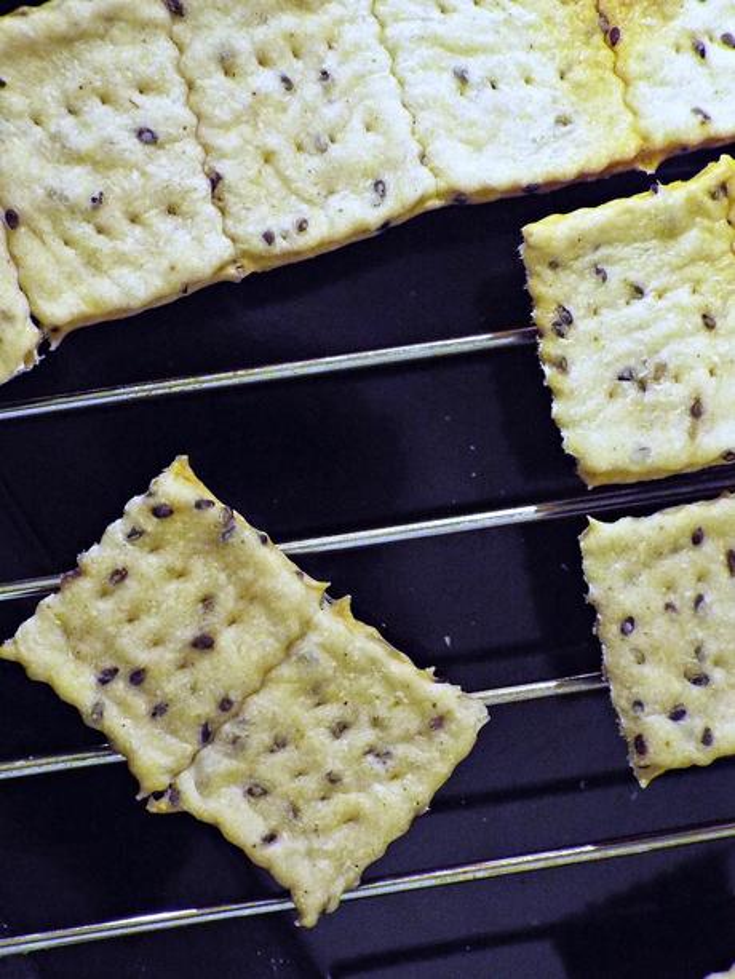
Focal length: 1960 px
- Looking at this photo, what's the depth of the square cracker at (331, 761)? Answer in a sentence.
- From where the picture was taken, the square cracker at (331, 761) is about 14.3 inches away.
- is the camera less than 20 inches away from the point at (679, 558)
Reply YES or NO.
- YES
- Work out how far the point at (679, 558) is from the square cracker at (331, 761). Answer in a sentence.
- From the point at (679, 558) to the square cracker at (331, 761) it is 2.9 inches.
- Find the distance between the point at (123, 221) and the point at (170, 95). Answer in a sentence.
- Measured in 3D, the distance from the point at (123, 221) to the point at (170, 95) is 1.0 inches.
